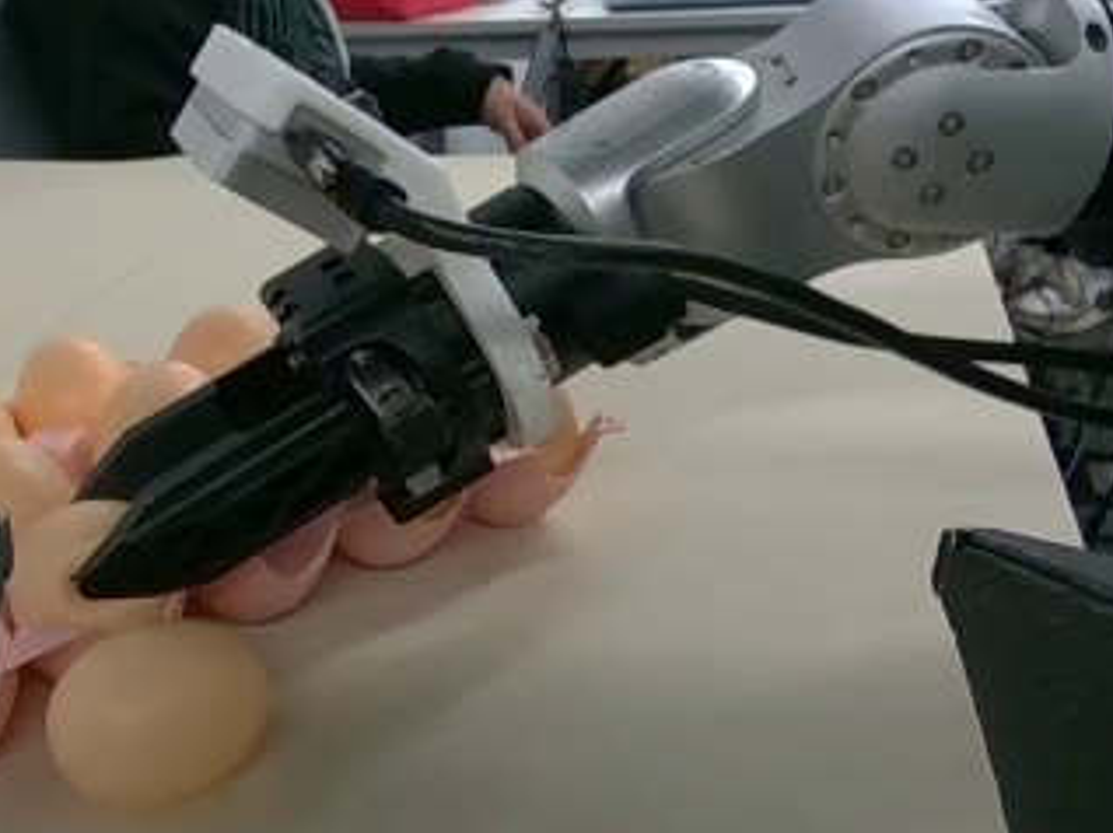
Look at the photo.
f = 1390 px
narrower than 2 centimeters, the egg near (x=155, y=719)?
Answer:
no
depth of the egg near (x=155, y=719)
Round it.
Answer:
The camera is 29 centimeters from the egg near (x=155, y=719).
